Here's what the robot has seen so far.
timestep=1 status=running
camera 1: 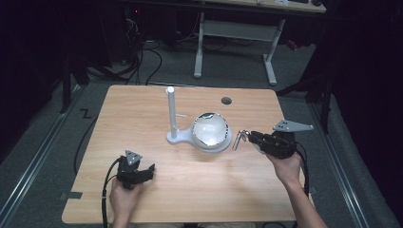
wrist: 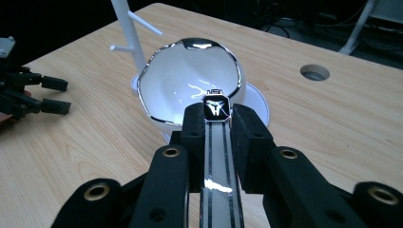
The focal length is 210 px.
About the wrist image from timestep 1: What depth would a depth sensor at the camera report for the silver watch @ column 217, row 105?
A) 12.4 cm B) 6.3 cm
A
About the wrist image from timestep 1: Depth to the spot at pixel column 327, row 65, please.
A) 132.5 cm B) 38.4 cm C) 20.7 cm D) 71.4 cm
B
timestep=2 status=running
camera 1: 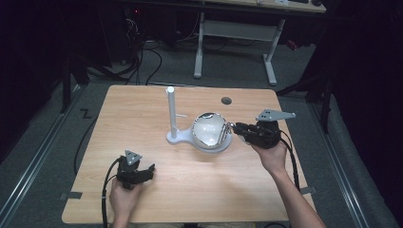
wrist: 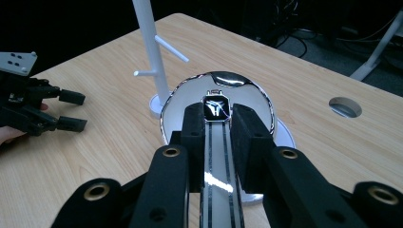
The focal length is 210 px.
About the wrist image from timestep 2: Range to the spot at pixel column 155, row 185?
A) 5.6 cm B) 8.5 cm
A
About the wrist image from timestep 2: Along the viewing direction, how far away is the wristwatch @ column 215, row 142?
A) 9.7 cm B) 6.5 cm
A
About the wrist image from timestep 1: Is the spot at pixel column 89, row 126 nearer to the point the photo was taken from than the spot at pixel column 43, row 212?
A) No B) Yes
A
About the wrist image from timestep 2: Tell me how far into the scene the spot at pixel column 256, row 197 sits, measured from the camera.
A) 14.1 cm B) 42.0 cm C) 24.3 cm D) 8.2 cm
C
